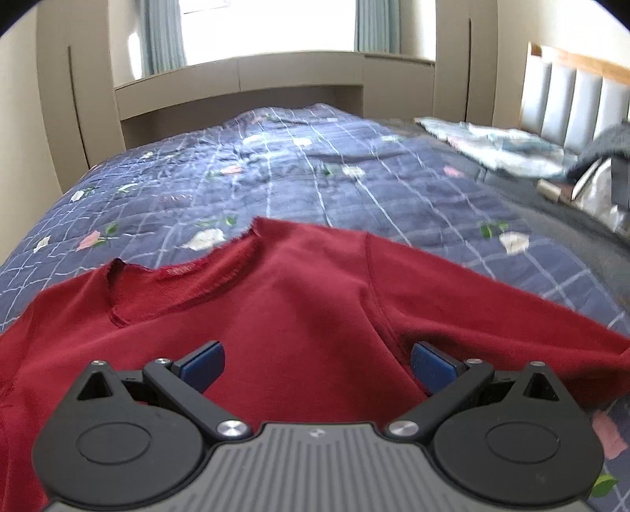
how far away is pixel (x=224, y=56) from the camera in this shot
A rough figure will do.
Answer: Pixel (x=224, y=56) sits about 148 cm away.
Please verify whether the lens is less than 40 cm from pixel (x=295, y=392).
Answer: yes
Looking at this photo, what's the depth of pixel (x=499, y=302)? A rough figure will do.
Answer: Maybe 21 cm.
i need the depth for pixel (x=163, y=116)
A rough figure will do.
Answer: Depth: 141 cm.
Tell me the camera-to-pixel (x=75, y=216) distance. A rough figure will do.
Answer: Roughly 44 cm.
